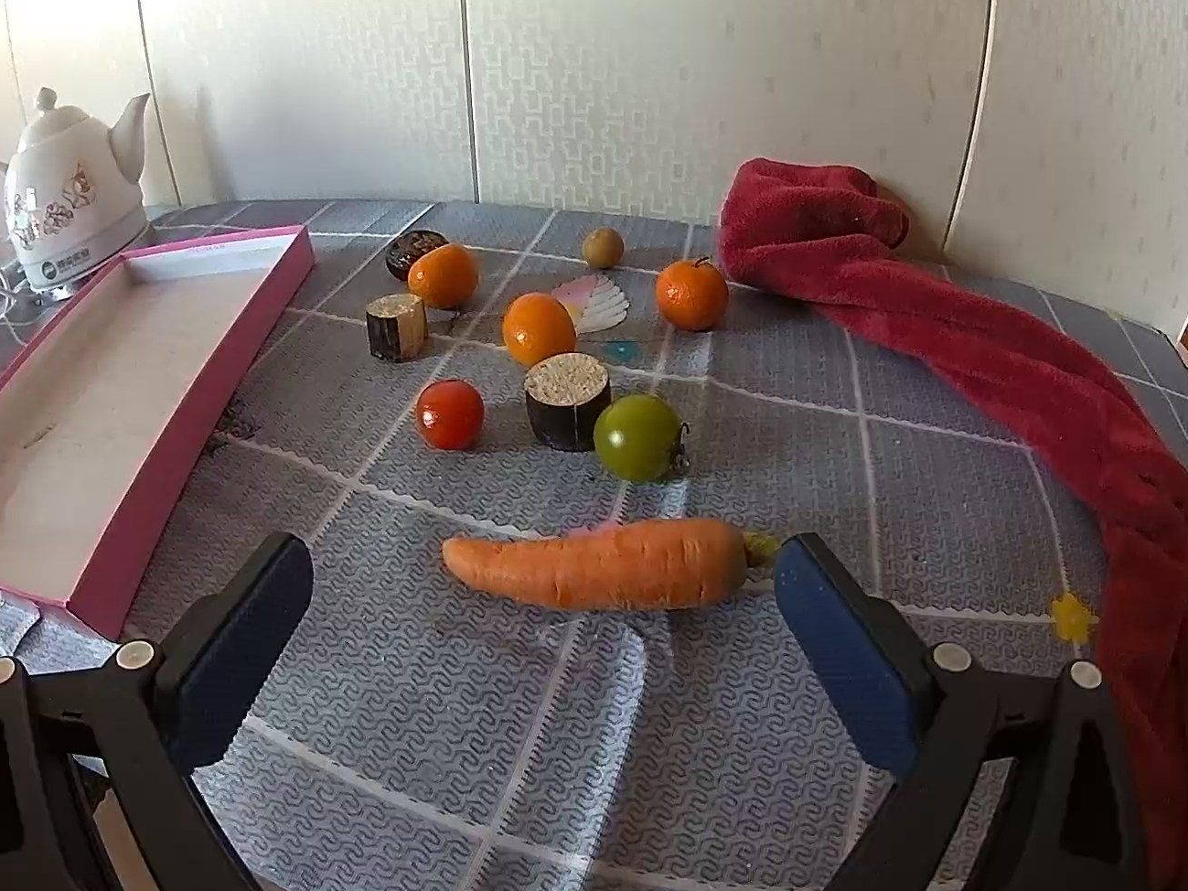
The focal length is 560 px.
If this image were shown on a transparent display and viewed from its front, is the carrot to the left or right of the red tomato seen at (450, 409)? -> right
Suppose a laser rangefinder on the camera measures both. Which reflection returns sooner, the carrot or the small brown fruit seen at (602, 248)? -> the carrot
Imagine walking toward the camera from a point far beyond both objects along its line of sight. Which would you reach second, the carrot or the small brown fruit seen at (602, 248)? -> the carrot
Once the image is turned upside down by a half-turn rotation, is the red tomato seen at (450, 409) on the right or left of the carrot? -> right
